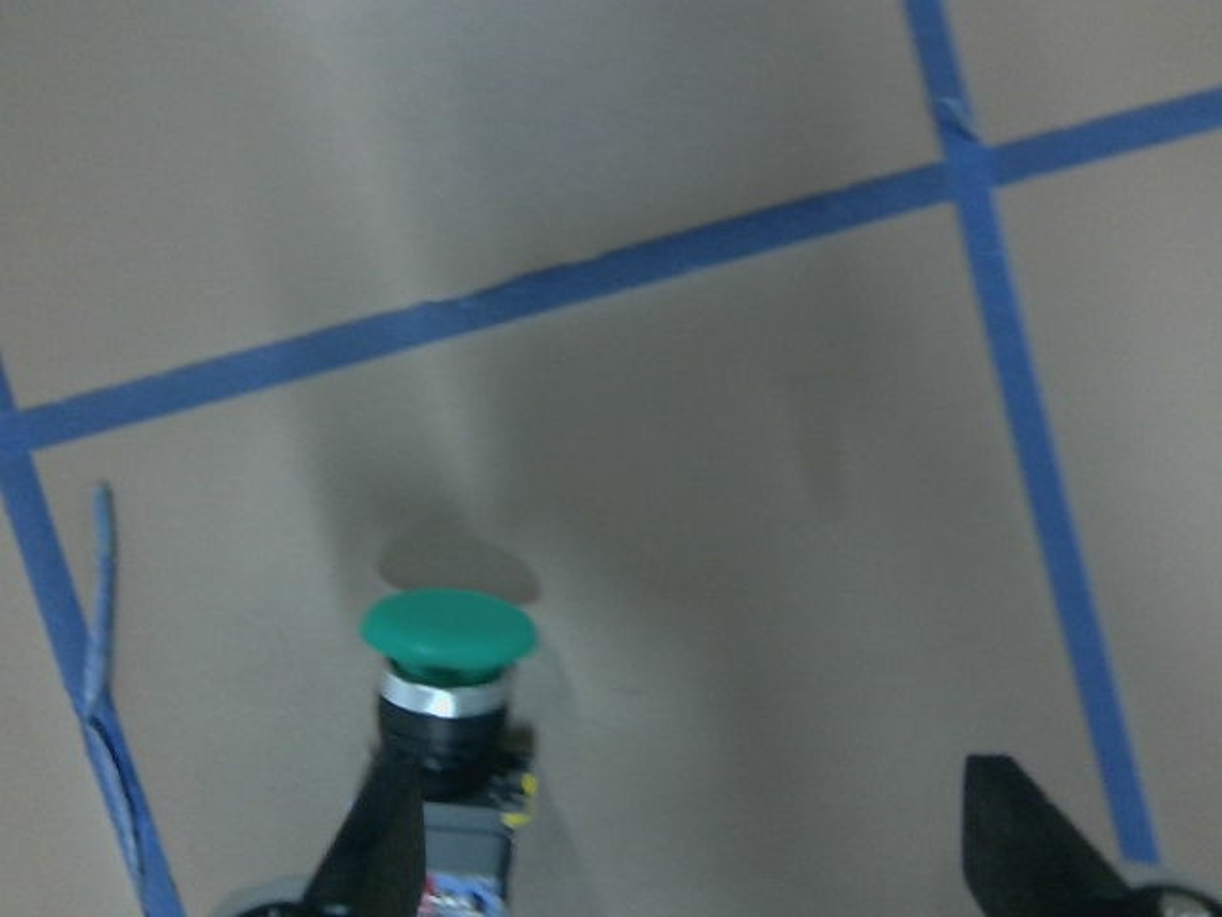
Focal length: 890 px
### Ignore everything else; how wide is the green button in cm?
3.6

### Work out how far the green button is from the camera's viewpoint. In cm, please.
18.5

